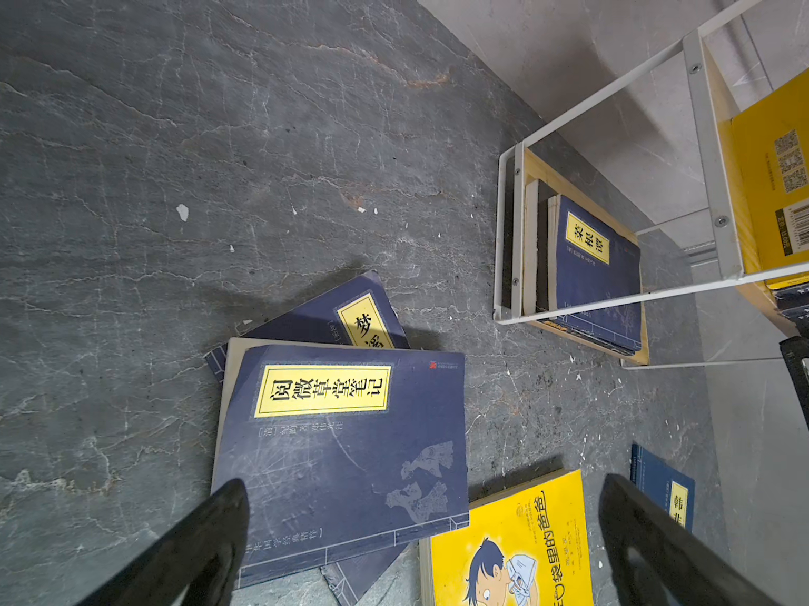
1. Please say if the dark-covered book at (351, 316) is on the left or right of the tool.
I'd say left.
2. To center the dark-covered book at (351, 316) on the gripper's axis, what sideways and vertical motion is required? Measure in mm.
The in-plane displacement from the gripper axis to the dark-covered book at (351, 316) amounts to 55 mm left and 45 mm down.
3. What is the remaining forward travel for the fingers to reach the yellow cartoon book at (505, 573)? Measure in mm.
Around 115 mm forward.
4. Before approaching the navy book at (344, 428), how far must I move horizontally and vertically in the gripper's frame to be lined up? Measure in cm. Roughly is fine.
To line the gripper up with the navy book at (344, 428) in its own frame, it should move 5 cm left and 10 cm down.
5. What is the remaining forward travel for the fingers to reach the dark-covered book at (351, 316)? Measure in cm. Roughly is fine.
I'd say 18 cm.
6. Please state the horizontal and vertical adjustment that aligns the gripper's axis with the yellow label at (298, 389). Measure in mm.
Aligning the claw with the yellow label at (298, 389) in the end effector's frame takes 78 mm left and 58 mm down.
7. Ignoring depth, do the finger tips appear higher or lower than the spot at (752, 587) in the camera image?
In the camera image, the finger tips appear higher than the spot at (752, 587).
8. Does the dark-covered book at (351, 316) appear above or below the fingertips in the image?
The dark-covered book at (351, 316) appears above the fingertips in the image.
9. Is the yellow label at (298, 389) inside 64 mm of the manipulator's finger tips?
No.
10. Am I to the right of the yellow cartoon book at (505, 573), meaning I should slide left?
No.
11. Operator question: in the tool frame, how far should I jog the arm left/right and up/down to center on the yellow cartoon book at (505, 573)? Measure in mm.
Move the gripper 72 mm right and 253 mm down.
